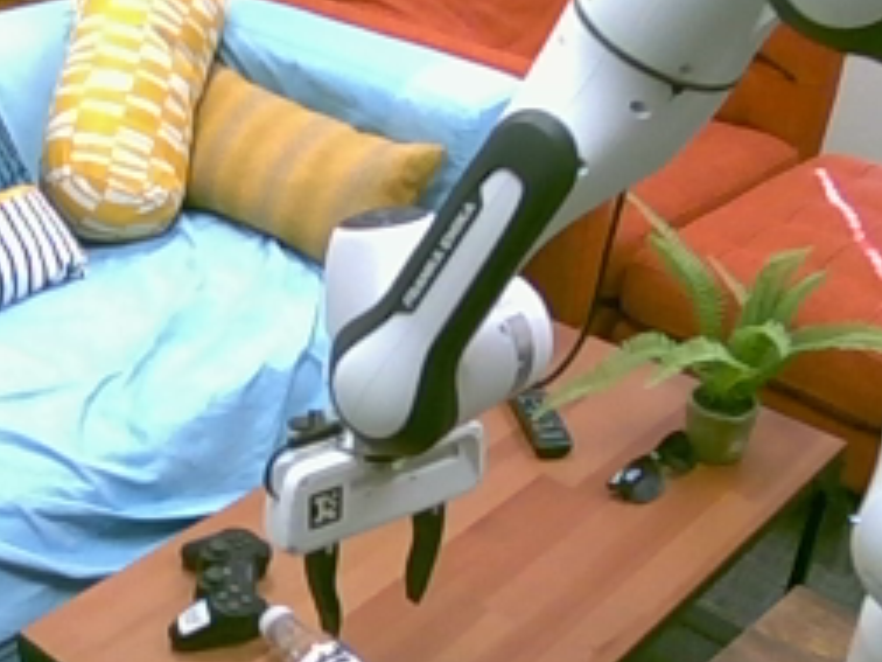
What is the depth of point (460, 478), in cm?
114.7
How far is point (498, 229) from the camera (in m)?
0.829
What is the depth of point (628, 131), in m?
0.799
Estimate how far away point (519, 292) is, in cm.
97.5
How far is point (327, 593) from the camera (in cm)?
112.7
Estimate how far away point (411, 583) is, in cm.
119.5
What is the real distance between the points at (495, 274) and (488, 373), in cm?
10.8
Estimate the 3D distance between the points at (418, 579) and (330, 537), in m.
0.129
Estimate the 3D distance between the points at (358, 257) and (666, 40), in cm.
29.2
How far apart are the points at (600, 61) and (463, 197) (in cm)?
11.0
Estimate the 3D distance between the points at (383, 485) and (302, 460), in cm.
7.9
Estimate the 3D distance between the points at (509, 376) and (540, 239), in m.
0.142
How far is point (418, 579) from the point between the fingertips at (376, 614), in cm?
4.7
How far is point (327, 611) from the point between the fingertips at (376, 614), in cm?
5.6
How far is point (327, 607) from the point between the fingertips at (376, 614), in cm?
5.9
